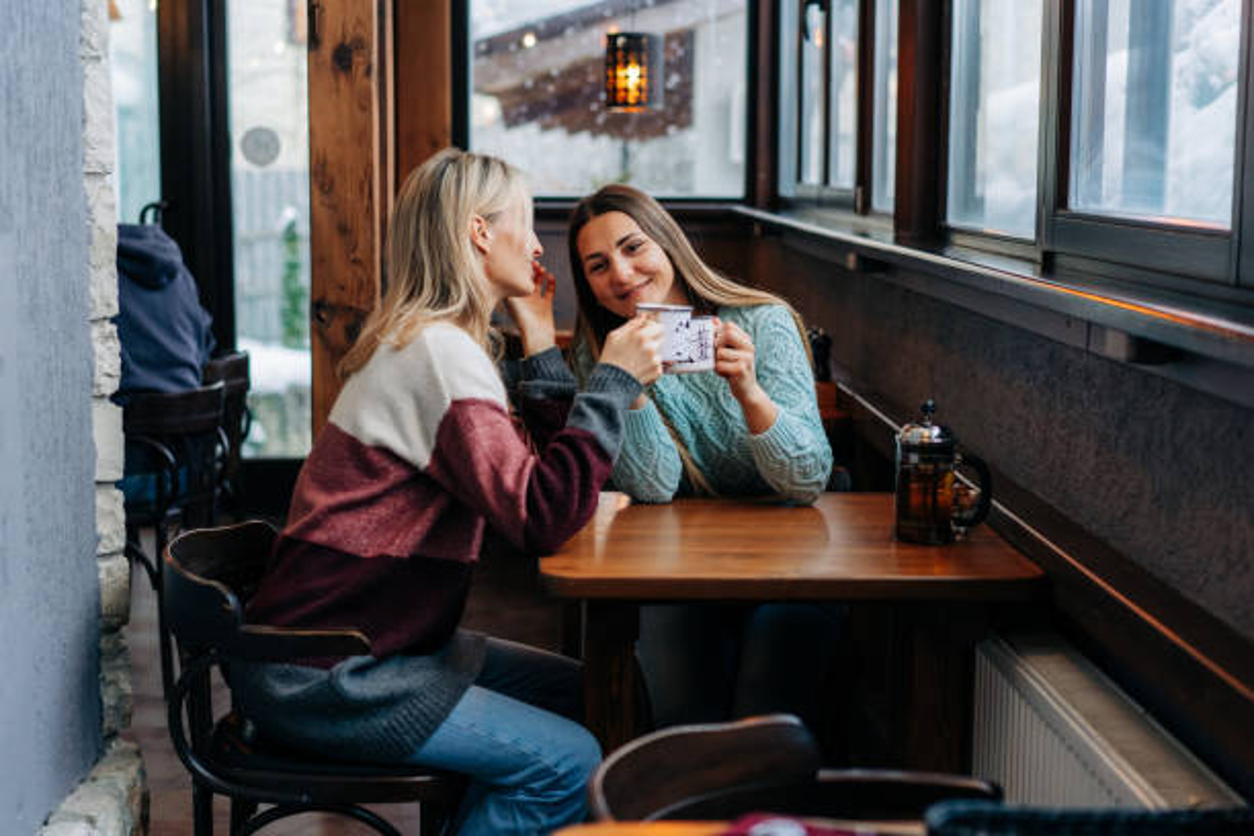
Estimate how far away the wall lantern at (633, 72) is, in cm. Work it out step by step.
Edge pixels: (633, 31), (633, 112)
True span ≈ 33.0 cm
Apparent span = 112 - 31 = 81 px
Focal length ≈ 1440 px
Distance from the camera = focal length · true span / apparent span = 1440 · 33.0 / 81 = 586.7 cm
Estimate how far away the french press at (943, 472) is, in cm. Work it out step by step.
Edge pixels: (933, 401), (933, 544)
True span ≈ 21.2 cm
Apparent span = 544 - 401 = 143 px
Distance from the camera = focal length · true span / apparent span = 1440 · 21.2 / 143 = 213.5 cm
